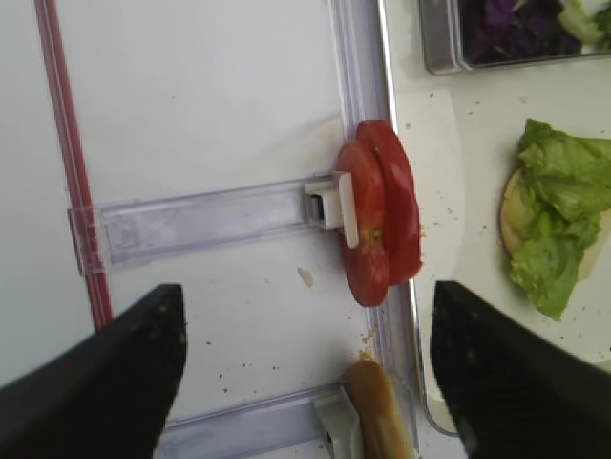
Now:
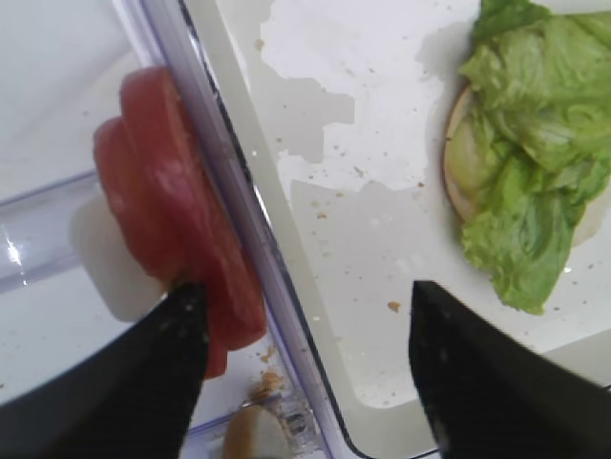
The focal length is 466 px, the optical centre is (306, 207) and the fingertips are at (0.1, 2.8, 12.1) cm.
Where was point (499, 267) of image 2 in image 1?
[534, 283]
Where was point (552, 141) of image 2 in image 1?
[569, 200]
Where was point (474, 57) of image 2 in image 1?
[527, 149]
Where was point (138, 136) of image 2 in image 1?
[382, 147]
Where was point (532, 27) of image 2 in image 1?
[559, 138]
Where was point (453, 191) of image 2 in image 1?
[507, 231]
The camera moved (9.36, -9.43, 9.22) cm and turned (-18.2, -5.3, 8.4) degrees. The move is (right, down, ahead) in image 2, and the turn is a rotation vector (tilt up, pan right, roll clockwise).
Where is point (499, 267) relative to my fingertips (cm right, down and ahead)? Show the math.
Match in image 1: (534, 283)
Lens distortion: small
Without the rotation = (534, 283) rotated by (18.2, 5.3, -8.4) degrees = (591, 94)
Parallax in y = 94 − 267 = -173 px
Pixels from centre = 94 − 207 = -113 px
Depth = (focal length × move down − pixels from centre × move ahead) / parallax = (466 × (-9.43) − (-113) × 9.22) / (-173) = (-4394.38 − (-1041.86)) / (-173) = -3352.52 / (-173) = 19.4 cm
Right of the camera = (x − centre x) × depth / focal length = (499 − 306) × 19.4 / 466 = 8.0 cm
Down from the camera = (y − centre y) × depth / focal length = (267 − 207) × 19.4 / 466 = 2.5 cm
From the fingertips = (right, down, depth) − fingertips = (8.0, 2.5, 19.4) − (0.1, 2.8, 12.1) = (7.9, -0.3, 7.3) cm
Between the fingers? no
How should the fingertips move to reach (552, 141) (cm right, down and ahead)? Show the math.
Match in image 1: (569, 200)
Lens distortion: small
Without the rotation = (569, 200) rotated by (18.2, 5.3, -8.4) degrees = (636, -8)
Parallax in y = -8 − 141 = -149 px
Pixels from centre = -8 − 207 = -215 px
Depth = (focal length × move down − pixels from centre × move ahead) / parallax = (466 × (-9.43) − (-215) × 9.22) / (-149) = (-4394.38 − (-1982.3)) / (-149) = -2412.08 / (-149) = 16.2 cm
Right of the camera ≈ 8.4 cm
Down from the camera ≈ -2.3 cm
From the fingertips = (right, down, depth) − fingertips = (8.4, -2.3, 16.2) − (0.1, 2.8, 12.1) = (8.3, -5.1, 4.1) cm
Between the fingers? no
